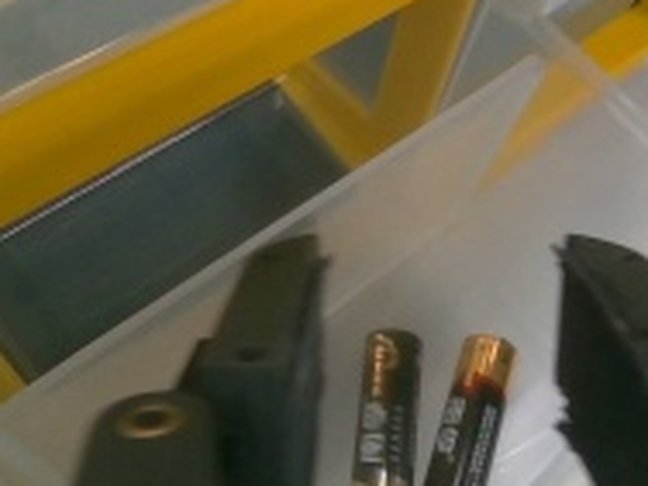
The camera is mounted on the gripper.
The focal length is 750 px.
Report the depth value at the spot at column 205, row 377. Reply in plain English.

Looks like 7.6 cm.

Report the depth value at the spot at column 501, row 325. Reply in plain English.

Looks like 22.2 cm.

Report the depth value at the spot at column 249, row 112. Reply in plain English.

Looks like 22.9 cm.

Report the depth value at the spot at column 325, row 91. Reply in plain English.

Looks like 21.4 cm.

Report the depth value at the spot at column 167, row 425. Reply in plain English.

Looks like 7.1 cm.

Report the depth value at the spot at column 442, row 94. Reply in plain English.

Looks like 18.1 cm.

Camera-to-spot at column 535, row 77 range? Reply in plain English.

The depth is 14.3 cm.

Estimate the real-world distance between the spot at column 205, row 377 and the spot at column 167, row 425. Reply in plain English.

Somewhere around 0.7 cm.

